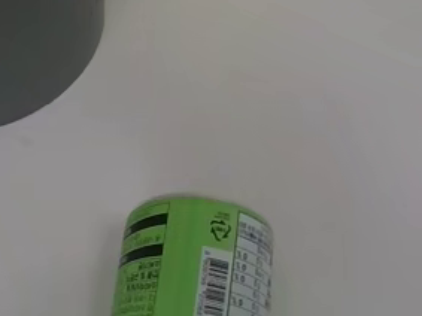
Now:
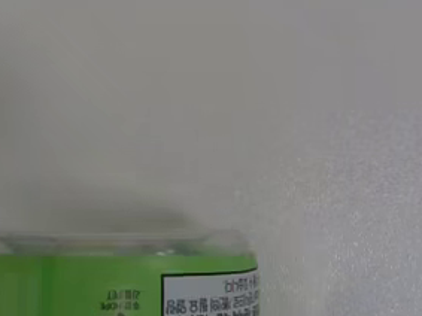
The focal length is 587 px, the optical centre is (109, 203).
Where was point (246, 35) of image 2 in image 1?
[271, 161]
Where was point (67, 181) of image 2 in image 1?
hidden
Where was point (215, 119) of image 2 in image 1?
[252, 197]
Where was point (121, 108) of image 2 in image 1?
[205, 186]
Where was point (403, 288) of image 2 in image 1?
[343, 286]
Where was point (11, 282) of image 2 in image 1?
[177, 205]
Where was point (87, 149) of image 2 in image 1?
hidden
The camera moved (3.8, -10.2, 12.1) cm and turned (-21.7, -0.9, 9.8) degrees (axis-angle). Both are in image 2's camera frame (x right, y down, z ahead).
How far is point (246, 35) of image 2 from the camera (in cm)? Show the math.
Match in image 1: (271, 161)
Lens distortion: small
Corrected for the turn = (271, 161) rotated by (21.7, 0.9, -9.8) degrees = (269, -113)
Parallax in y = -113 - 35 = -148 px
Pixels from centre = -113 - 203 = -316 px
Depth = (focal length * move down - pixels from centre * move ahead) / parallax = (587 * (-10.2) - (-316) * 12.1) / (-148) = (-5987.4 - (-3823.6)) / (-148) = -2163.8 / (-148) = 14.6 cm
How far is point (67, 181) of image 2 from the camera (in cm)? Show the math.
Match in image 1: hidden, so can't triangulate
Depth by eye ≈ 15.4 cm
